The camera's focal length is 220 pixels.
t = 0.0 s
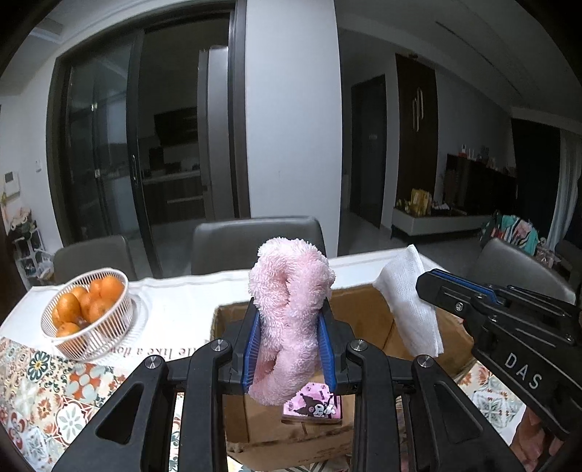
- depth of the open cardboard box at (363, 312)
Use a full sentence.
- In camera coordinates, the open cardboard box at (363, 312) has a depth of 0.254 metres.
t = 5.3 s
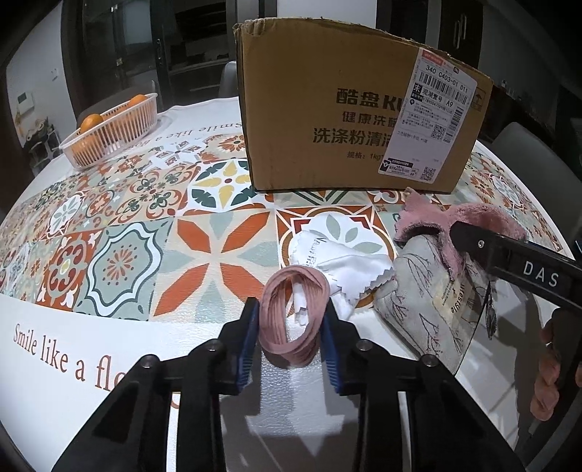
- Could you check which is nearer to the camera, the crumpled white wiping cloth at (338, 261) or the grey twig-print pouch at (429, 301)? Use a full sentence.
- Of the grey twig-print pouch at (429, 301) and the crumpled white wiping cloth at (338, 261), the one nearer the lens is the grey twig-print pouch.
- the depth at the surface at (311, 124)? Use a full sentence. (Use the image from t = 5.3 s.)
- In camera coordinates, the surface at (311, 124) has a depth of 0.147 metres.
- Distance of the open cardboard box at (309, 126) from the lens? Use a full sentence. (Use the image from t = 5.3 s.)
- The camera is separated from the open cardboard box at (309, 126) by 0.148 metres.
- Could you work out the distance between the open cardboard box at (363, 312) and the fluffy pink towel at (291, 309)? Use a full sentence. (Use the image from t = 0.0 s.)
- Between the open cardboard box at (363, 312) and the fluffy pink towel at (291, 309), the distance is 0.193 metres.
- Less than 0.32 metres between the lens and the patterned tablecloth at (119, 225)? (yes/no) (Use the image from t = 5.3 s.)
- Yes
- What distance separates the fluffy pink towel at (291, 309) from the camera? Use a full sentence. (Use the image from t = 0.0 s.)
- From where the picture was taken, the fluffy pink towel at (291, 309) is about 0.092 metres away.
